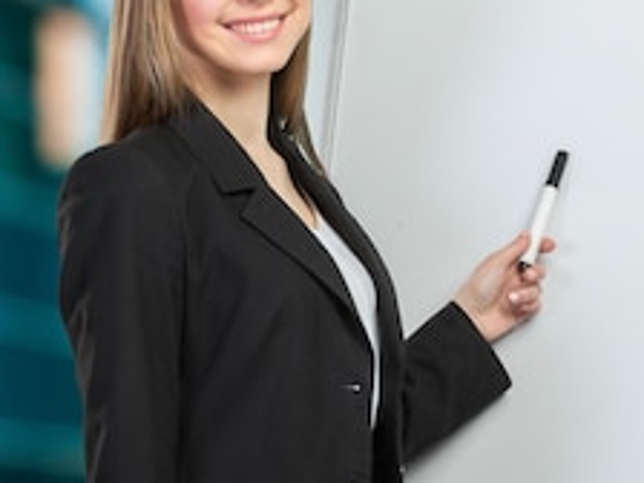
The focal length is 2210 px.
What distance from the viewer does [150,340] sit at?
1790 millimetres

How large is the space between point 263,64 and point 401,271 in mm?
470

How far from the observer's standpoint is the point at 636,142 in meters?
2.38

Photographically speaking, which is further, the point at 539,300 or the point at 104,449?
the point at 539,300

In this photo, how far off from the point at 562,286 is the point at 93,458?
2.40ft

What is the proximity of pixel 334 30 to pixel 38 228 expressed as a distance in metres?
9.45

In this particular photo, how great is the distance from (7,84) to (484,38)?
367 inches

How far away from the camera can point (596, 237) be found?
2.36 m

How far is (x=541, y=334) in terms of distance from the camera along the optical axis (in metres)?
2.34

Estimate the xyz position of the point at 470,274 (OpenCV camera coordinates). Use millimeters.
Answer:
(158, 35, 2363)

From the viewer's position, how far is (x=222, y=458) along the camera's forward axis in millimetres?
1830

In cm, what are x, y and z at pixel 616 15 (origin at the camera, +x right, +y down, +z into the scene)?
(32, -25, 242)

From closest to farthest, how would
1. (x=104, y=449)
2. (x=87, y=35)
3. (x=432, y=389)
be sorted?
(x=104, y=449) → (x=432, y=389) → (x=87, y=35)

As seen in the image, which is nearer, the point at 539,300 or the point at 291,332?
the point at 291,332

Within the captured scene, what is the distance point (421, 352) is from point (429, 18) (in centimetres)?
41

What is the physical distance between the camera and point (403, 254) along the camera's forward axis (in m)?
2.38

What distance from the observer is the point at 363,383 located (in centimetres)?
191

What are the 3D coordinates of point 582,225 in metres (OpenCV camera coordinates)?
(0.28, -0.02, 2.37)

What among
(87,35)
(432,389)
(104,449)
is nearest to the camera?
(104,449)

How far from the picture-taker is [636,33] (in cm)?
241

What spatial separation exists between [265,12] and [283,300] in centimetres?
27

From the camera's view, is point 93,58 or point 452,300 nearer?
point 452,300

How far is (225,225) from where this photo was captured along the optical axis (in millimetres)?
1868
